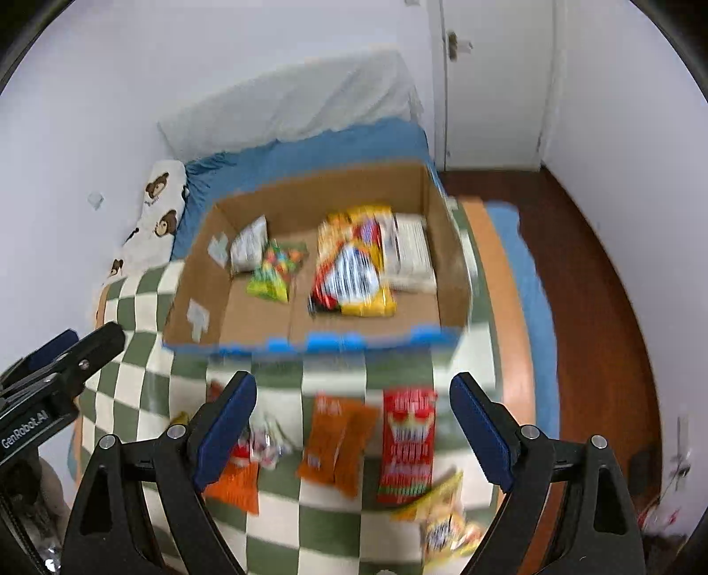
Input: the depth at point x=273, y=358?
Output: 0.265 meters.
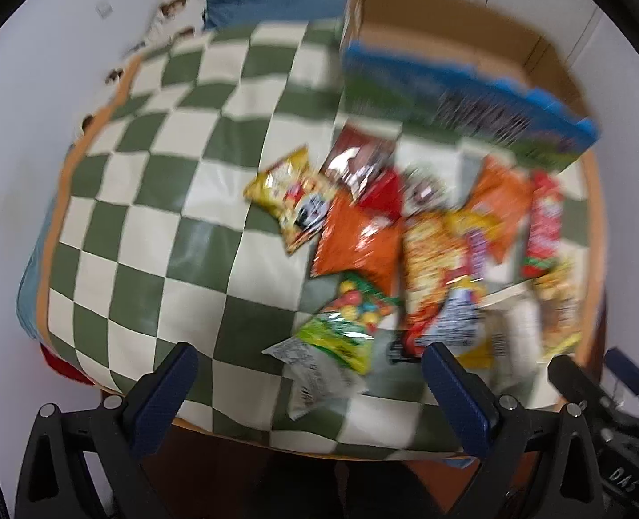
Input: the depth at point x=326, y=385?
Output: 0.237 meters.
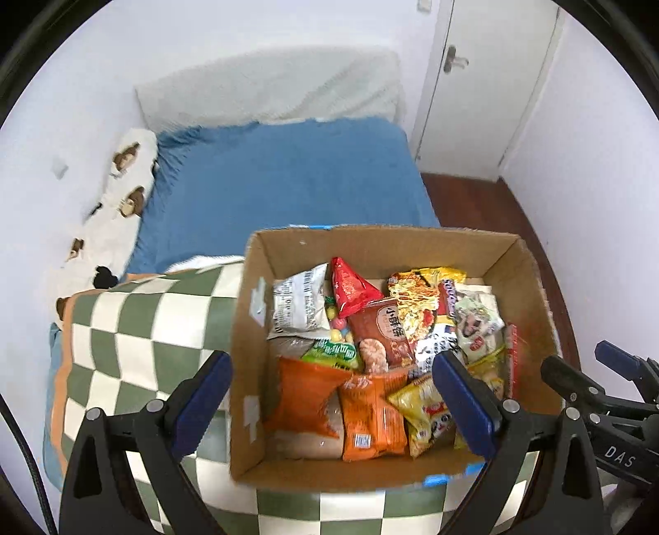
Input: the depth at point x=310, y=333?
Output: 0.278 meters.
